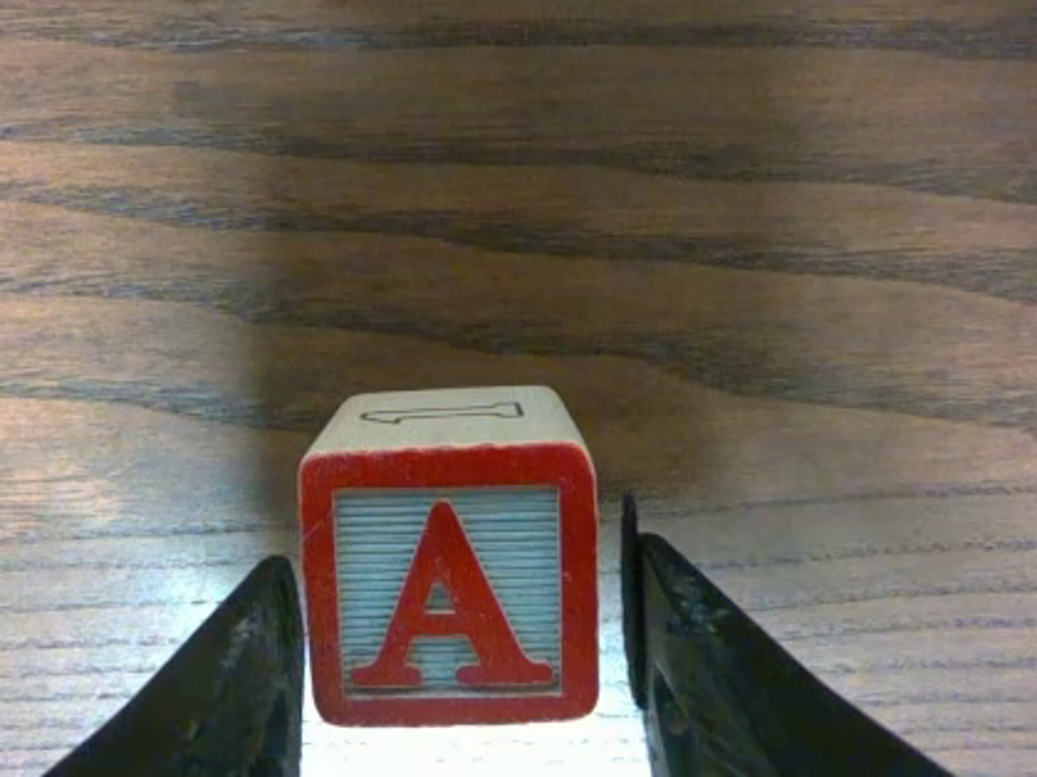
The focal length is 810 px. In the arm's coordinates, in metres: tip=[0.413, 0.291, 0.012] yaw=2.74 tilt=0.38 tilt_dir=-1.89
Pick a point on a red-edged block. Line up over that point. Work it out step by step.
Red-edged block: pixel (446, 471)
Going straight down, the gripper lands at: (440, 623)
Error right in the image ≈ 0.001 m
Error up in the image ≈ 0.022 m
Image right, in the arm's axes = (cos(yaw), sin(yaw)) = (cos(2.74), sin(2.74)) = (-0.920, 0.391)
Image up, in the arm's axes = (-sin(yaw), cos(yaw)) = (-0.391, -0.920)
Move = error right · image right + error up · image up = 0.001 · (-0.920, 0.391) + 0.022 · (-0.391, -0.920) = (-0.010, -0.020) m
Goal = tip + move = (0.413, 0.291) + (-0.010, -0.020) = (0.403, 0.271) m
Length of the move = √((-0.010)² + (-0.020)²) = 0.022 m
Lined up before moving (within 0.02 m)? 0.022 ≥ 0.02, so no
